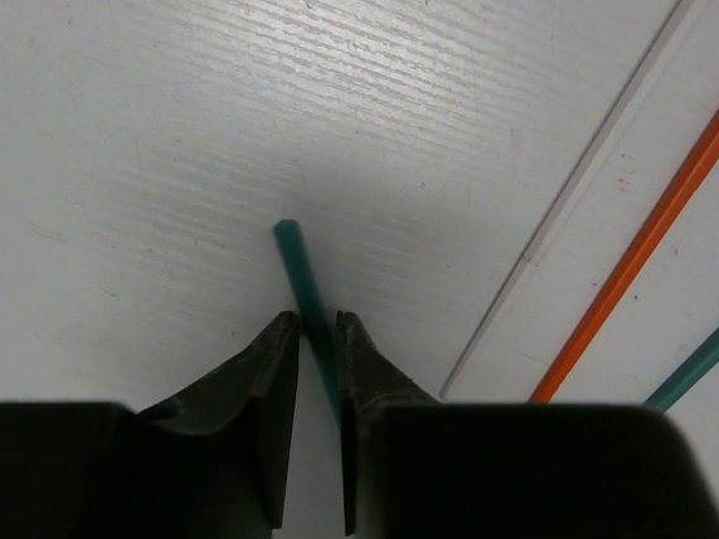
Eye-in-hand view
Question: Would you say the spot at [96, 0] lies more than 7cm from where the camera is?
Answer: yes

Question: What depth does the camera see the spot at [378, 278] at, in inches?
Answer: 5.9in

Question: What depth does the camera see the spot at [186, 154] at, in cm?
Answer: 13.7cm

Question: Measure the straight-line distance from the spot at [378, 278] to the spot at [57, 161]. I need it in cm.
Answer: 9.8cm

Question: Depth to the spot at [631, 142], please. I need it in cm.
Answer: 14.3cm

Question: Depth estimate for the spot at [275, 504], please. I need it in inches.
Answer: 3.9in

